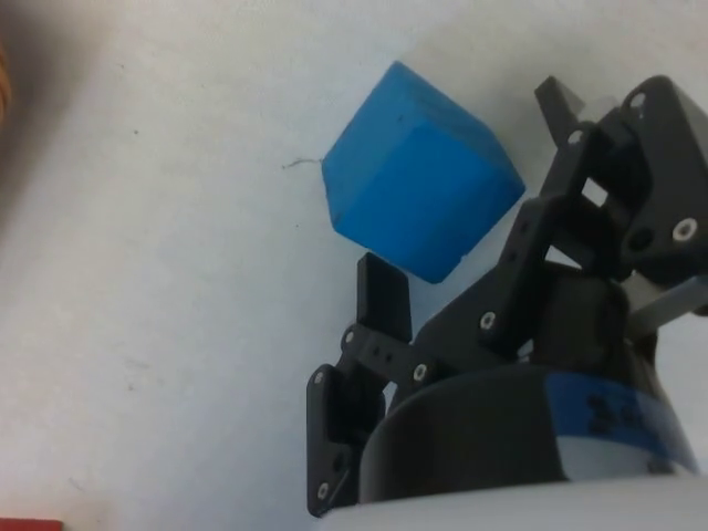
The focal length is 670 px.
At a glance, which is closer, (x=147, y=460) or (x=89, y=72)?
(x=89, y=72)

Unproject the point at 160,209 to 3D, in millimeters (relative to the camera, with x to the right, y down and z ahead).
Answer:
(-79, -28, 273)

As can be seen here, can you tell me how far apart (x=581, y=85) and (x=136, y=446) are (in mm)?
277

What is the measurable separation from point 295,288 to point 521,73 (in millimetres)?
131

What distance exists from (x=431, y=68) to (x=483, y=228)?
0.064 m

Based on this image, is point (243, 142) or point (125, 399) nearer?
point (243, 142)

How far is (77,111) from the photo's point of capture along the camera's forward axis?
24.4cm

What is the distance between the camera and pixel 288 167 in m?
0.268

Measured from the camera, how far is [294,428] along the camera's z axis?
362mm

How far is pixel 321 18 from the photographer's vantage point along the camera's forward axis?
0.770ft

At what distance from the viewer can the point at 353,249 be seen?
0.969 feet

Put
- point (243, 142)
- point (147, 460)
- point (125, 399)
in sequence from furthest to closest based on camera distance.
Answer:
point (147, 460)
point (125, 399)
point (243, 142)

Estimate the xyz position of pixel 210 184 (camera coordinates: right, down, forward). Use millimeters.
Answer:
(-58, -37, 268)

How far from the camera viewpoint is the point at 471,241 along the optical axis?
0.238 m

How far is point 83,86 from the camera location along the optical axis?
239 millimetres

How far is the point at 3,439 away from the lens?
342mm

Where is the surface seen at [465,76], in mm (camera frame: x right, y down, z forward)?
(41, -76, 254)

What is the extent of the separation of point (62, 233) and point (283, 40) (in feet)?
0.393

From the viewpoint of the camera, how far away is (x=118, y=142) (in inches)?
9.97

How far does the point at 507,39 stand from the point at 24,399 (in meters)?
0.272

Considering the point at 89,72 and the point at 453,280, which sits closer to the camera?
the point at 89,72

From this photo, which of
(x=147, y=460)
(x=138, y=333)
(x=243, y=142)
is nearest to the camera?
(x=243, y=142)

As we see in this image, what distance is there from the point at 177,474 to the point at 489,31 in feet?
0.912
